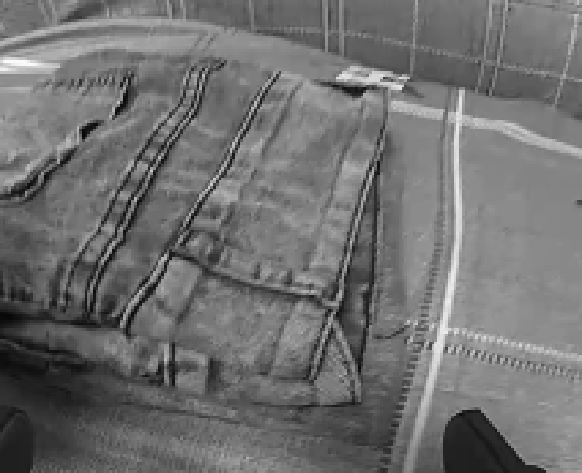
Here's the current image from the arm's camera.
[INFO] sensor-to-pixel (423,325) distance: 25.1 centimetres
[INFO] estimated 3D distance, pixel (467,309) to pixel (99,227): 19.7 centimetres
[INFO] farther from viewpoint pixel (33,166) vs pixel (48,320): pixel (33,166)
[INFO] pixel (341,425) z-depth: 20.9 centimetres
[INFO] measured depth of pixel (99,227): 20.1 centimetres
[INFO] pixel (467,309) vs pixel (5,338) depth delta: 8.1 centimetres
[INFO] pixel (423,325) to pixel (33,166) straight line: 21.9 centimetres
